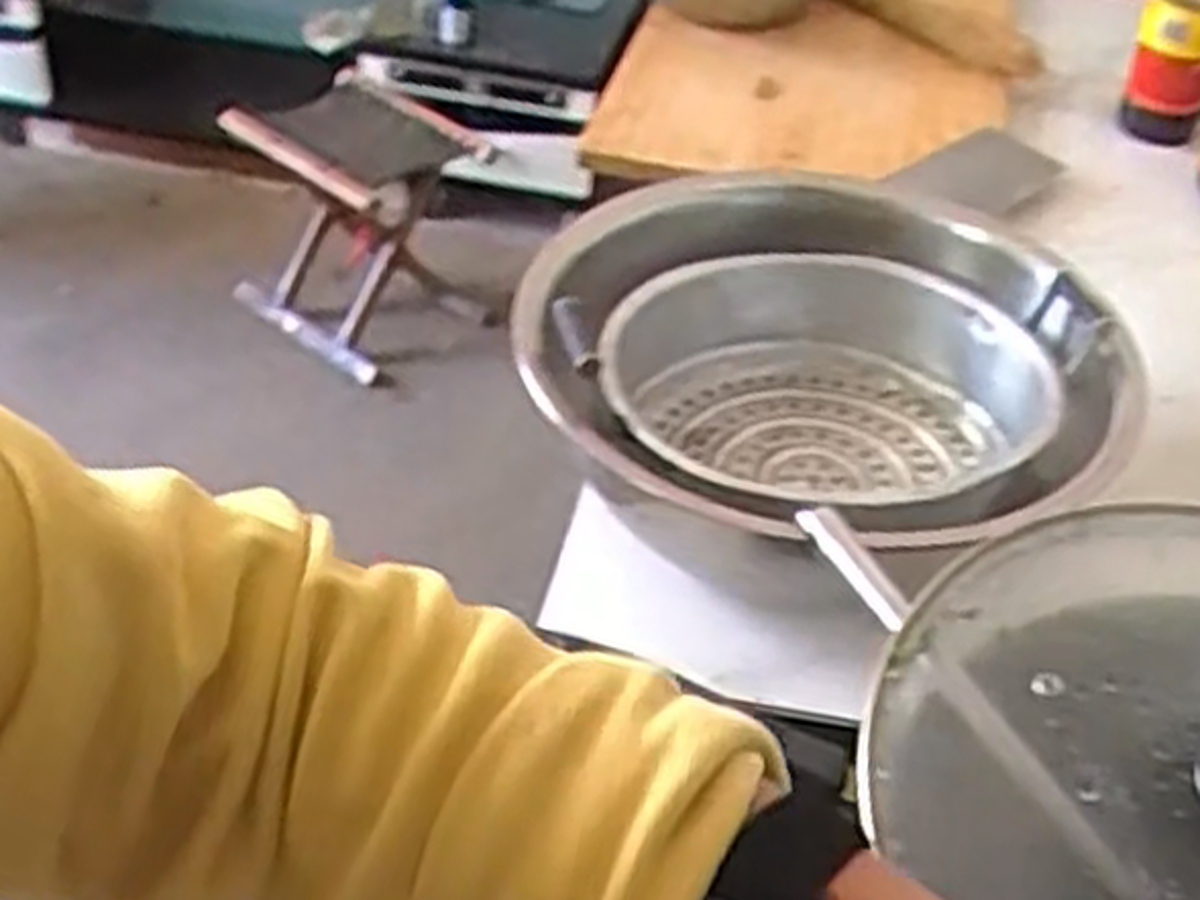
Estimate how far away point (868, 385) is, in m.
0.909
